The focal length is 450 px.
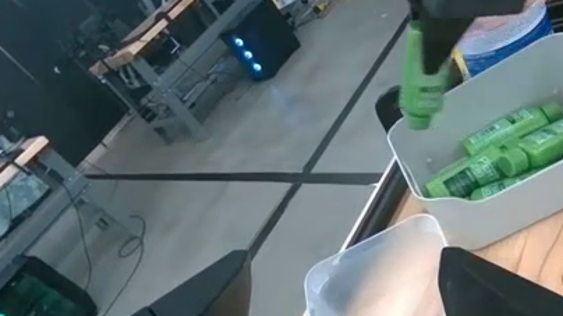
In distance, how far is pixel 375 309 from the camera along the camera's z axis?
1.338ft

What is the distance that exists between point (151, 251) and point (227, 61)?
77.40 inches

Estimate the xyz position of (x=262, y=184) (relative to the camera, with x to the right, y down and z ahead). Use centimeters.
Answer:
(-10.3, 15.5, 260.3)

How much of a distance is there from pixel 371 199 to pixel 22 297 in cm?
268.8

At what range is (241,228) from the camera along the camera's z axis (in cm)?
236.2

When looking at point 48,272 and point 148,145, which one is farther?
point 148,145

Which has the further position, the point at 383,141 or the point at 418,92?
the point at 383,141

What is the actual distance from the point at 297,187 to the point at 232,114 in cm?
159.5

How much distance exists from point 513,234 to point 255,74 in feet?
11.937

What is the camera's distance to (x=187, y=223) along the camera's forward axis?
2.778m

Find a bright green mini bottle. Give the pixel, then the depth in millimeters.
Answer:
[421,73], 378 millimeters

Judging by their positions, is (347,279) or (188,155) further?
(188,155)

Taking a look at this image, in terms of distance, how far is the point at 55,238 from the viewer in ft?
13.225

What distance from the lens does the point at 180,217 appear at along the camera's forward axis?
2.899 metres

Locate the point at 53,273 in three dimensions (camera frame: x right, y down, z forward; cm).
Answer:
(-133.5, 68.3, 268.7)

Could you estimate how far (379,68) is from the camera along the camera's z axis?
2848 millimetres

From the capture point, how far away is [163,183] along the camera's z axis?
11.563 feet

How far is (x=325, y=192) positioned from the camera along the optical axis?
7.100 feet
